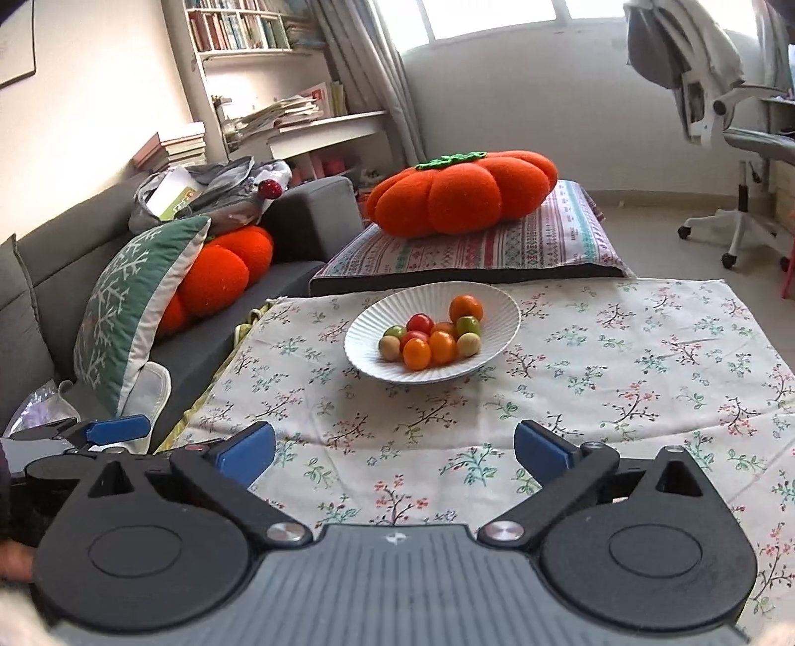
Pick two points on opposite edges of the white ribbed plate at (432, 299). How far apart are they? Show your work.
Real size: about 21.0 cm
Opposite edges: (344, 348), (519, 318)
Size in the image = sqrt((519 - 344)^2 + (348 - 318)^2) = 178 px
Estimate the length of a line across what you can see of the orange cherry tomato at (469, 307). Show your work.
Real size: about 4.1 cm
Opposite edges: (449, 309), (482, 306)
Size in the image = sqrt((482 - 449)^2 + (309 - 306)^2) = 33 px
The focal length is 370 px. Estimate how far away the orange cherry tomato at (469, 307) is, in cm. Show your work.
Distance from the camera = focal length * real size / size in the image = 370 * 4.1 / 33 = 46.0 cm
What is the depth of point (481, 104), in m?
1.75
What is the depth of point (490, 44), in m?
1.51
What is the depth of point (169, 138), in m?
0.95
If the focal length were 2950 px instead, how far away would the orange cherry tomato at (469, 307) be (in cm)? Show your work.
Distance from the camera = focal length * real size / size in the image = 2950 * 4.1 / 33 = 366.5 cm
